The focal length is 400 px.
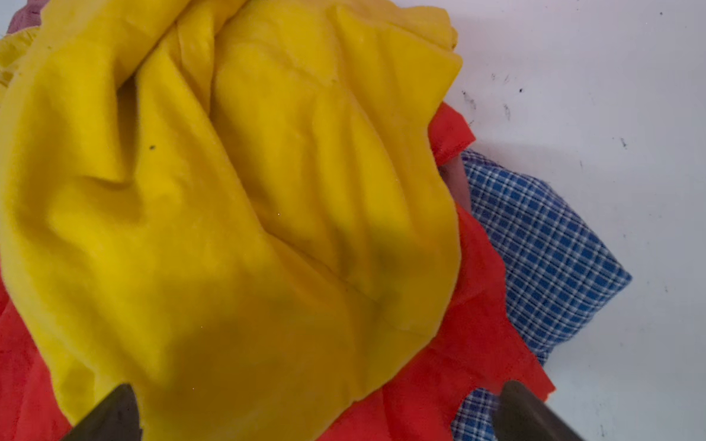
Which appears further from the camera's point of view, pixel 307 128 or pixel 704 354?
pixel 704 354

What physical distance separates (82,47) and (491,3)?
320mm

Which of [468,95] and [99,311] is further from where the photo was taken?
[468,95]

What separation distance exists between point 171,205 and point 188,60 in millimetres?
50

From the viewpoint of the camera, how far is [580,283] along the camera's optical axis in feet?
0.634

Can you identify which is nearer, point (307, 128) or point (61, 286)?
point (61, 286)

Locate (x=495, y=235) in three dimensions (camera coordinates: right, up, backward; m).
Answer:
(0.069, -0.006, -0.210)

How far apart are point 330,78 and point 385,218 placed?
2.15 inches

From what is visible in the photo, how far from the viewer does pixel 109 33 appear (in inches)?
4.56

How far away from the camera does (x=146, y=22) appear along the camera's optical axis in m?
0.121

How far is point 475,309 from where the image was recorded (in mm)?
193

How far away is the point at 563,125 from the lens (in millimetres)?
288

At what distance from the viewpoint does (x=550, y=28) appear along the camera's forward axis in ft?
1.046

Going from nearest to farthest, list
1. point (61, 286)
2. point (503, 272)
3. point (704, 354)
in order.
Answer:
point (61, 286), point (503, 272), point (704, 354)

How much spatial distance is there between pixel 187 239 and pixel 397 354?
10.3 cm

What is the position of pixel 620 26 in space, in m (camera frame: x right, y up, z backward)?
(0.203, 0.141, -0.316)

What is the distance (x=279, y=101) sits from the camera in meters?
0.138

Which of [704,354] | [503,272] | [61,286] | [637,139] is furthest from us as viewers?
[637,139]

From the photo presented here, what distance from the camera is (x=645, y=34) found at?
311 mm

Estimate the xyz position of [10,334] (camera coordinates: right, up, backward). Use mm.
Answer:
(-137, -43, -150)

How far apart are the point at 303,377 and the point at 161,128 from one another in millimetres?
92

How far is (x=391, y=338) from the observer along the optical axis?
174mm

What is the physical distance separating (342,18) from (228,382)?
137 millimetres
